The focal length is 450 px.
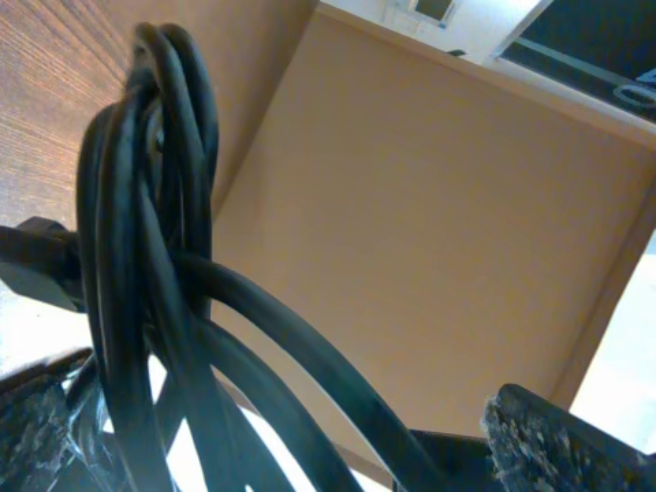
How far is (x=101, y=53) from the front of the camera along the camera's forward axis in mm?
338

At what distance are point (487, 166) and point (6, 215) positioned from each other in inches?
34.48

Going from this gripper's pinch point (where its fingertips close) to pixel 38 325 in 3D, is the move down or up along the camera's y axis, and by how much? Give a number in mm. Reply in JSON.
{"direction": "down", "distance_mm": 48}

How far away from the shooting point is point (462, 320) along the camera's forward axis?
0.929m

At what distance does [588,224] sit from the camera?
3.028ft

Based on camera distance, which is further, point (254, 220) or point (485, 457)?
point (254, 220)

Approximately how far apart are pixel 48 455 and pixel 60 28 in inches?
11.95

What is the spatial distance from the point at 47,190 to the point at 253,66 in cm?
46.7

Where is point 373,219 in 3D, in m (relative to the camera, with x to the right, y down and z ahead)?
(0.095, -0.057, 0.963)

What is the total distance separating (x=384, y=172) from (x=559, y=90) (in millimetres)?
413

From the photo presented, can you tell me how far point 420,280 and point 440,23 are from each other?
1.656 ft

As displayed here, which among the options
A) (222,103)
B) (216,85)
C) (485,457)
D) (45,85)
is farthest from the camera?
(222,103)

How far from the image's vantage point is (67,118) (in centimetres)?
33.1

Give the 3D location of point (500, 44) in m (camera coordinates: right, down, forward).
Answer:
(0.326, -0.383, 0.871)

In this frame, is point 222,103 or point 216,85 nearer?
point 216,85

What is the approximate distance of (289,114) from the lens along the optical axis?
38.61 inches

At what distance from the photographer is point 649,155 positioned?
36.47 inches

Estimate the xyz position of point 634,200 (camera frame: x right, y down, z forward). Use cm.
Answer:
(59.8, -9.0, 91.8)

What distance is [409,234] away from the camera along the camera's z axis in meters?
0.956

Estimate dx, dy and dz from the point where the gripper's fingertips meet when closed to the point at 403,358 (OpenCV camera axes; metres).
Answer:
(0.163, 0.198, 0.835)

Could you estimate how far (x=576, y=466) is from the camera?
75 mm

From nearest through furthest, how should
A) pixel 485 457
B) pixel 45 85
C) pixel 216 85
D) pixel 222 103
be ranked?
pixel 485 457 → pixel 45 85 → pixel 216 85 → pixel 222 103

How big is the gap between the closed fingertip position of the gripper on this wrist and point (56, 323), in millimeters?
464

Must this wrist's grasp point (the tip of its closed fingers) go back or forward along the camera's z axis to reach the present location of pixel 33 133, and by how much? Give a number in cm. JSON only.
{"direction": "forward", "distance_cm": 20.7}

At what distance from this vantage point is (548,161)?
946mm

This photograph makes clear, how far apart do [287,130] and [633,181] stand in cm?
70.2
